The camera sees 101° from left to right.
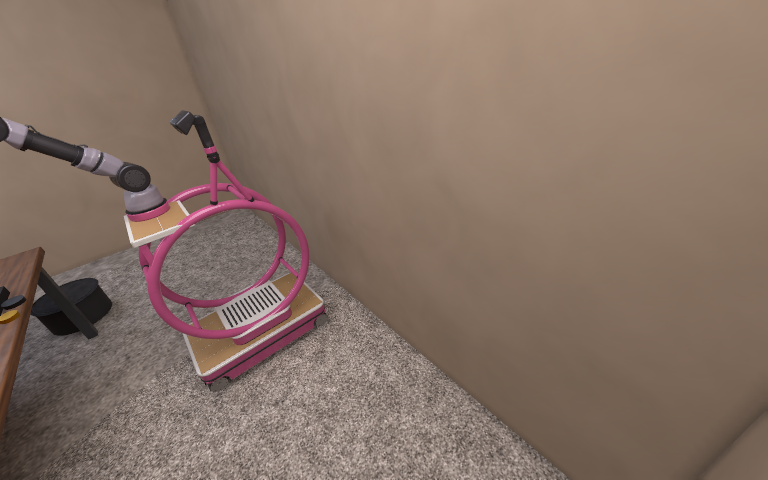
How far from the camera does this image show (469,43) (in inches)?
33.63

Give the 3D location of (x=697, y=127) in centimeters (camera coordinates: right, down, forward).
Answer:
(58.1, -20.9, 58.6)

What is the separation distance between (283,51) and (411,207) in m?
1.090

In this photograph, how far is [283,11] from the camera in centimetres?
148.2

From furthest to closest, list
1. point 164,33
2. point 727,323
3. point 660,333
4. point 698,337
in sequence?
point 164,33 → point 660,333 → point 698,337 → point 727,323

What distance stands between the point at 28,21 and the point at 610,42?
3878 millimetres

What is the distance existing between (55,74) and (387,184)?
3.182 meters

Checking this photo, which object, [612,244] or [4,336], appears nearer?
[612,244]

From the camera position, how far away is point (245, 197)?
155.9cm

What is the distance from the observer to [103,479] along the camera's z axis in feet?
4.898

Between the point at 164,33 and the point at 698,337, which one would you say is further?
the point at 164,33

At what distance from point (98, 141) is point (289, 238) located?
1952 mm

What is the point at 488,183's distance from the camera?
99.8 cm

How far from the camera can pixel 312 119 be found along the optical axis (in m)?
1.705

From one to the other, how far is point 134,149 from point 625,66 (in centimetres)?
388.2

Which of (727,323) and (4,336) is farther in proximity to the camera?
(4,336)

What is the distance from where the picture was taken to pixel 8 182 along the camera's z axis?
8.730 feet

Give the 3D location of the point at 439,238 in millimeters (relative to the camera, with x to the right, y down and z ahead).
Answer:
(228, -6, 1300)

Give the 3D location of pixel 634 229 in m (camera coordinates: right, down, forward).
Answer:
(0.584, -0.024, 0.737)

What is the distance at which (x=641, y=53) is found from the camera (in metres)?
0.602

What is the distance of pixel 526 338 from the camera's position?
45.56 inches

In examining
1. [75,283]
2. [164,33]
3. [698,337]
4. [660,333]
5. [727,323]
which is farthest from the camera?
[164,33]

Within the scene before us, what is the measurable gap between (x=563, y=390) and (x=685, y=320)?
52.6 centimetres
